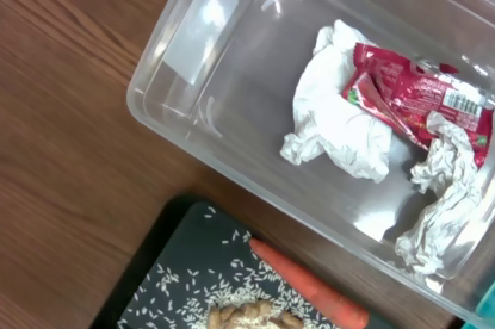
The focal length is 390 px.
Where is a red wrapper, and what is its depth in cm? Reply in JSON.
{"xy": [396, 89], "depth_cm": 30.8}
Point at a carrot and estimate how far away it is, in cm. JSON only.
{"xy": [344, 311], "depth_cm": 34.4}
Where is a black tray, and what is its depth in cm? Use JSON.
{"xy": [203, 230], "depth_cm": 37.2}
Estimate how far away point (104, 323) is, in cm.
38.3
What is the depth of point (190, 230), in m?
0.373
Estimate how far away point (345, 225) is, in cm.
36.3
